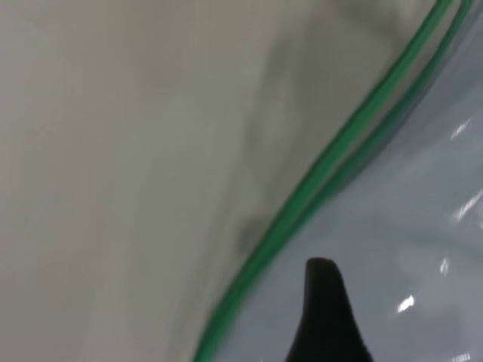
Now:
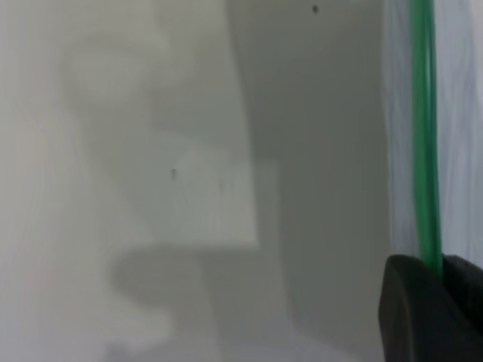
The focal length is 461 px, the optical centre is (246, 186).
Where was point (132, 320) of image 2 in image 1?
out of view
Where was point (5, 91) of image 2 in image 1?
[136, 188]
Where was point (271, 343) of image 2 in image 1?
out of view
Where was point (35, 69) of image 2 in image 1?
[160, 170]
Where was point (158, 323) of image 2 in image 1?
out of view
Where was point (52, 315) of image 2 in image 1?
out of view
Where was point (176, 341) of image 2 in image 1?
out of view
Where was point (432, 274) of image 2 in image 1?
on the gripper
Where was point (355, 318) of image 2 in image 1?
out of view
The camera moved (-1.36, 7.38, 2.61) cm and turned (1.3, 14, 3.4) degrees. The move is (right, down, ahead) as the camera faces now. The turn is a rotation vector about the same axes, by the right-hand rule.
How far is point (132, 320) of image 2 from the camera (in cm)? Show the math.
Match in image 1: out of view, so can't triangulate
Depth by eye ≈ 27.6 cm
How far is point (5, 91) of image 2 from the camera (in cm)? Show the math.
Match in image 1: (136, 188)
Lens distortion: small
Without the rotation = (136, 188) rotated by (-1.3, -14, -3.4) degrees = (7, 210)
Disparity in y = 210 - 91 = 119 px
Pixels from centre = 210 - 186 = 24 px
Depth = (focal length * move down - pixels from centre * move ahead) / disparity = (461 * 7.38 - 24 * 2.61) / 119 = (3402.18 - 62.64) / 119 = 3339.54 / 119 = 28.1 cm
